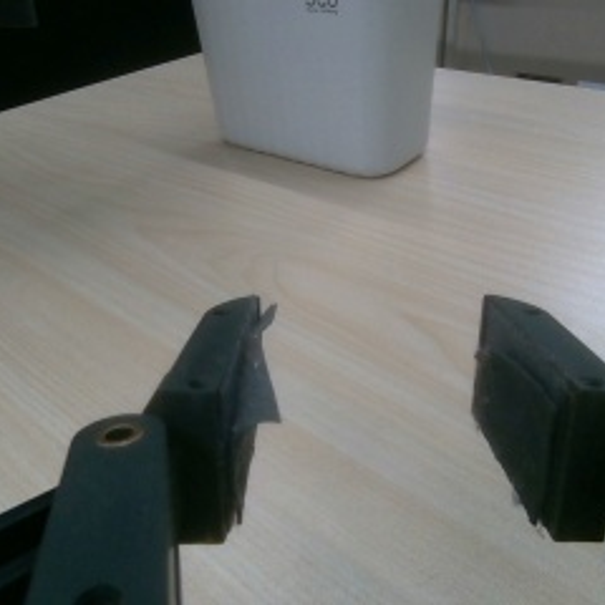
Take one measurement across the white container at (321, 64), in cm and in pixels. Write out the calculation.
Real size ≈ 14.1 cm
Edges: (213, 88), (432, 88)
Size in pixels = 432 − 213 = 219 px
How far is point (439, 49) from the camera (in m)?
1.70
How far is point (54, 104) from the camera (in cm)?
48.3
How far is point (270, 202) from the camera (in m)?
0.31
